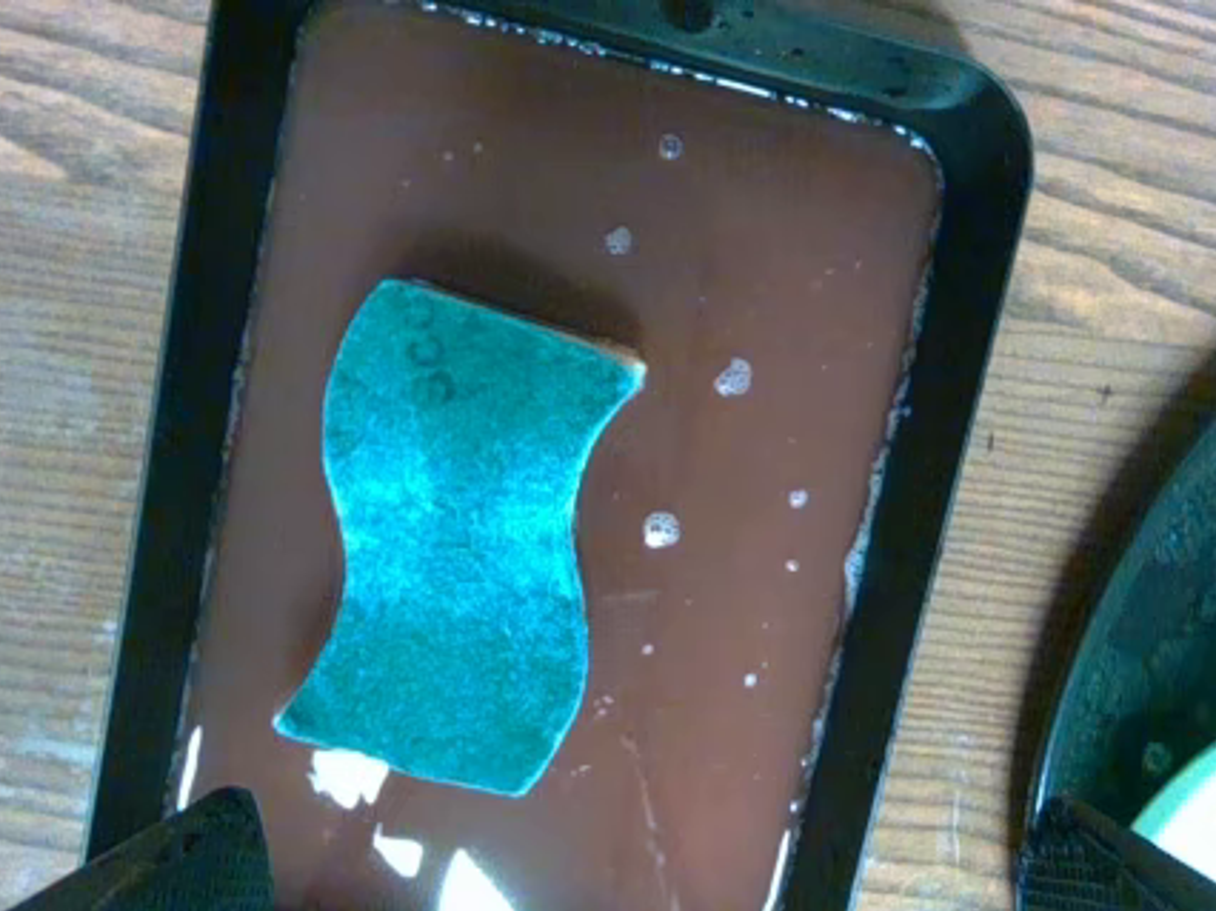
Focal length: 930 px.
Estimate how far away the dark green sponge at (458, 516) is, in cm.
22.7
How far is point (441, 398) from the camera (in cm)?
21.5
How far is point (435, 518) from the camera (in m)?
0.219
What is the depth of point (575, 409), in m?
0.222
